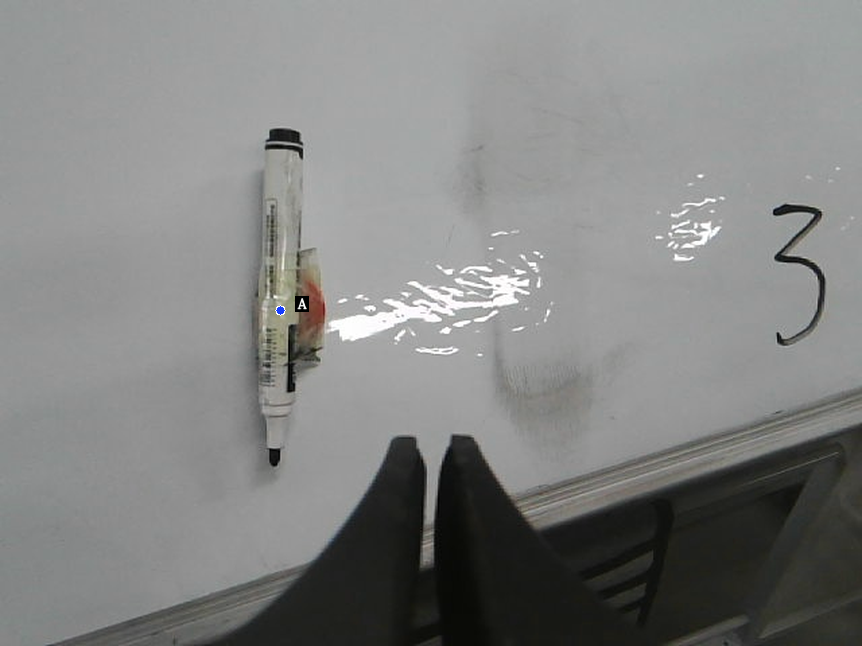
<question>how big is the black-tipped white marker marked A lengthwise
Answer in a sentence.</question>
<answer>It measures roughly 13.6 centimetres.</answer>
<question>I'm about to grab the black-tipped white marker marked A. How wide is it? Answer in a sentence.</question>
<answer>My estimate is 1.6 centimetres.</answer>
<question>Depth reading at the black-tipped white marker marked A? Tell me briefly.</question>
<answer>Roughly 26.9 centimetres.</answer>
